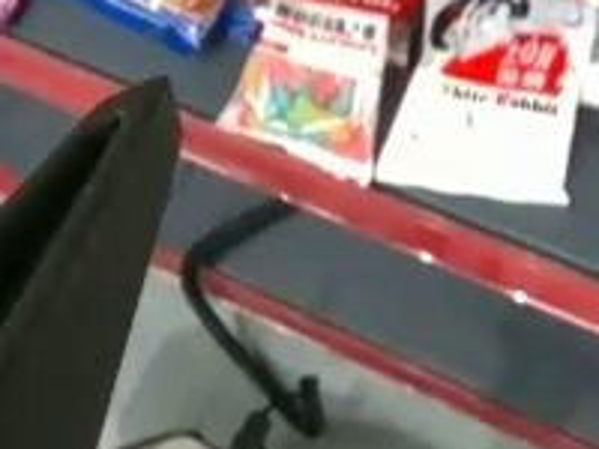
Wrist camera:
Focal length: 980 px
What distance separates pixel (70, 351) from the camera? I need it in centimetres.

That's 9.9 centimetres.

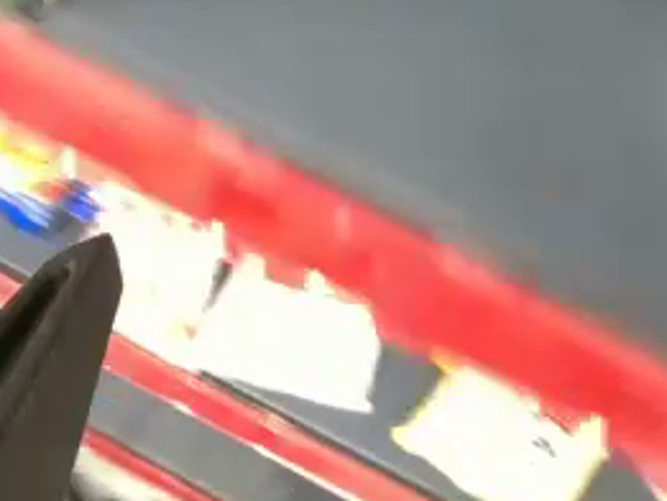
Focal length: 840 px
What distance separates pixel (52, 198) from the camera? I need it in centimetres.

That's 71.1 centimetres.

